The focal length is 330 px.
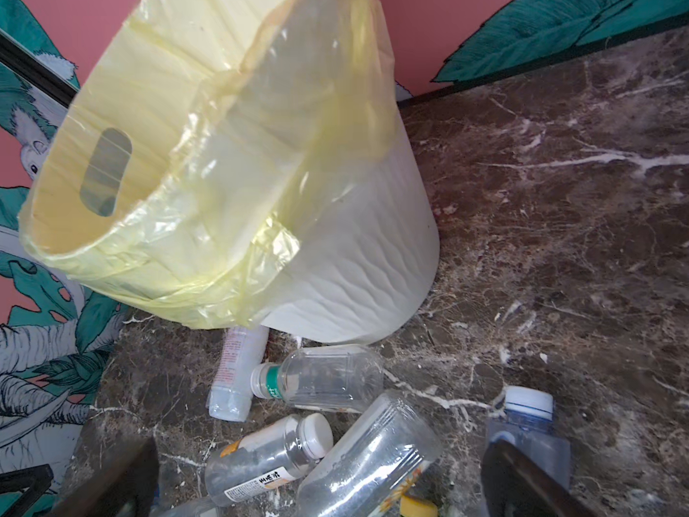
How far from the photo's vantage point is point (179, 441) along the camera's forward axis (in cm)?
45.8

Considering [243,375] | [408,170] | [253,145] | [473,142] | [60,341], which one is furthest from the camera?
[60,341]

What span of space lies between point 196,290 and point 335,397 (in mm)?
192

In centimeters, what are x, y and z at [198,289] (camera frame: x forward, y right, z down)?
(17.6, -8.2, 1.6)

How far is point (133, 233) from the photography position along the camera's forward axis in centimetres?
13.3

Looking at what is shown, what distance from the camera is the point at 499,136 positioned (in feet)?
1.350

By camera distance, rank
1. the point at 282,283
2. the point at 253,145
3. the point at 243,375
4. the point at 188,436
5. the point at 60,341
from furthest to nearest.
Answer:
the point at 60,341
the point at 188,436
the point at 243,375
the point at 282,283
the point at 253,145

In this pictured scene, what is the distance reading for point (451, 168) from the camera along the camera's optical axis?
425 millimetres

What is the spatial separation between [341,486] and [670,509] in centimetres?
23.1

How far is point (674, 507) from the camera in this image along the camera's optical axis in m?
0.241

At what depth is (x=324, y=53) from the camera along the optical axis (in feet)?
0.469

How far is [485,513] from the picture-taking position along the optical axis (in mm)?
281

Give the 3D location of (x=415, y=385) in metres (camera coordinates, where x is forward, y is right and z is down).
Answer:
(0.346, 0.072, 0.124)

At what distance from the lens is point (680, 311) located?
0.921 ft

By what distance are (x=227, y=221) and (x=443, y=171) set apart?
13.53 inches

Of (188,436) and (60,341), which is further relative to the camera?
(60,341)

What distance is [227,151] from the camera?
0.128 meters

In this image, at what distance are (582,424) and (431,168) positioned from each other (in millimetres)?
295

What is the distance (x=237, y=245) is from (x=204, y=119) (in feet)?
0.189

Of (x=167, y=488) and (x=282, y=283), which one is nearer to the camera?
(x=282, y=283)

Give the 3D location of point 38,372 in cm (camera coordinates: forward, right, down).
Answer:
(55.4, -57.2, 19.8)

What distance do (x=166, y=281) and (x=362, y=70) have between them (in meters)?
0.142

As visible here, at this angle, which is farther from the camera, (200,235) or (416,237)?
(416,237)
